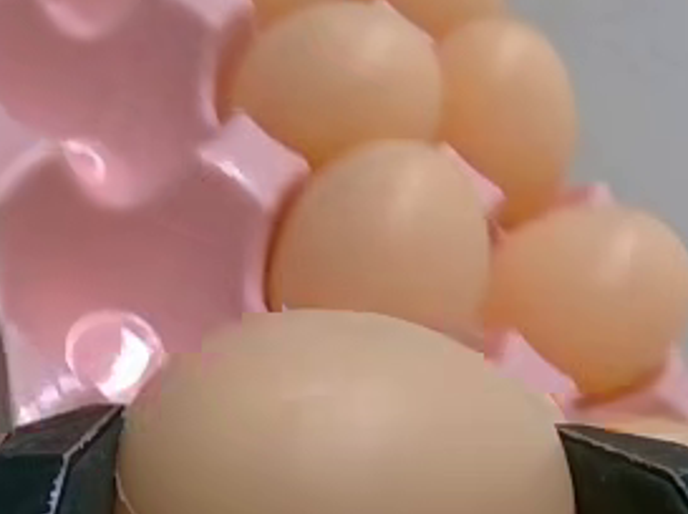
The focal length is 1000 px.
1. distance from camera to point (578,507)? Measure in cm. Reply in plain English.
The range from the camera to point (578,507) is 9.4 centimetres.
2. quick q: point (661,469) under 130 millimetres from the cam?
yes
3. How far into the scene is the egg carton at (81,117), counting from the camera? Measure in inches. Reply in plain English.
Looking through the camera, the egg carton at (81,117) is about 8.2 inches away.
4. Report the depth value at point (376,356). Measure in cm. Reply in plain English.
Relative to the camera, point (376,356) sits at a depth of 9.6 centimetres.
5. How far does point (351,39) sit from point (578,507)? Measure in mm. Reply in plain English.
distance from point (578,507) to point (351,39) is roughly 127 millimetres
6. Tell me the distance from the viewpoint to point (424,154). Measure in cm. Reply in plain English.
The estimated depth of point (424,154) from the camera is 19.3 centimetres.
